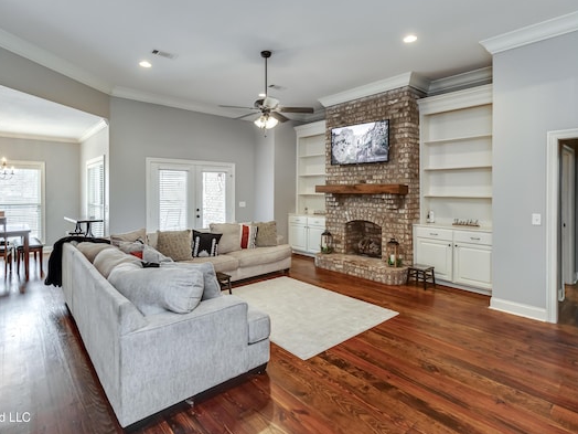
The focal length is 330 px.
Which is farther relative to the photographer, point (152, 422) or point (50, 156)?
point (50, 156)

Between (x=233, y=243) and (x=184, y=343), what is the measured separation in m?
3.38

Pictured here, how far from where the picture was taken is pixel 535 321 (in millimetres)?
3696

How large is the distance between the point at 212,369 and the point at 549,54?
4652 mm

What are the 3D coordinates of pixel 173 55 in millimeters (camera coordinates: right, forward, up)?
(-1532, 4429, 2142)

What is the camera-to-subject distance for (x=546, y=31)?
3587 millimetres

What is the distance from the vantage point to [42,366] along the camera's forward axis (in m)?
2.77

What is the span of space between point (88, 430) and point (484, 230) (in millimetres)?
4880

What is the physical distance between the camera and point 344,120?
6.19m

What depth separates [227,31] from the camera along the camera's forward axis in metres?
3.75

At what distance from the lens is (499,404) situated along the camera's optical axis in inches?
88.6

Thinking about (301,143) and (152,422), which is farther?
(301,143)

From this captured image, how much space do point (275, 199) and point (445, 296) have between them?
416 centimetres

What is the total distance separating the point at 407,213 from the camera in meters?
5.43

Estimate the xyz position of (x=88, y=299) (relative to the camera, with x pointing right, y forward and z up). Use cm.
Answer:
(-160, 266, -66)

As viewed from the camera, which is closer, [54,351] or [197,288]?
[197,288]

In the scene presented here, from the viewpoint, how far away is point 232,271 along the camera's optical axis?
16.8 feet

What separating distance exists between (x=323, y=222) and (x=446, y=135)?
288 centimetres

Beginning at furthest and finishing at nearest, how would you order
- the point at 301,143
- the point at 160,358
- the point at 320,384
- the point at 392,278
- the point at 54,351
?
1. the point at 301,143
2. the point at 392,278
3. the point at 54,351
4. the point at 320,384
5. the point at 160,358

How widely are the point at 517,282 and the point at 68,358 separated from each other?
15.7ft

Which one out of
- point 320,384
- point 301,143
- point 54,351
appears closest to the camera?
point 320,384

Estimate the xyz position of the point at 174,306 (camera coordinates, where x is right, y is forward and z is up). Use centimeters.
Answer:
(-76, 221, -59)

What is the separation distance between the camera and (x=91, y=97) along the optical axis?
17.7ft
